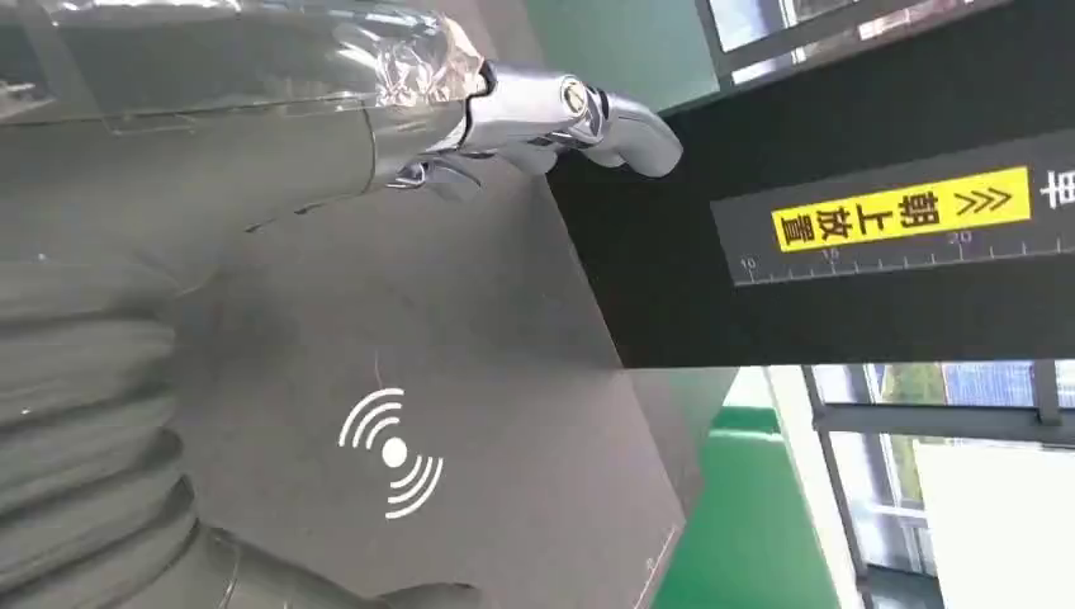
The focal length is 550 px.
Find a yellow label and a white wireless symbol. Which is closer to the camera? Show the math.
Yellow label: pixel (983, 199), depth ≈ 18.4 cm
White wireless symbol: pixel (416, 485), depth ≈ 21.3 cm
Comparison: 18.4 < 21.3
Closer: yellow label
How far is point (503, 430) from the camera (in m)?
0.253
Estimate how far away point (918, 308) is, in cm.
21.3
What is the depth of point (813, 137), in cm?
20.7
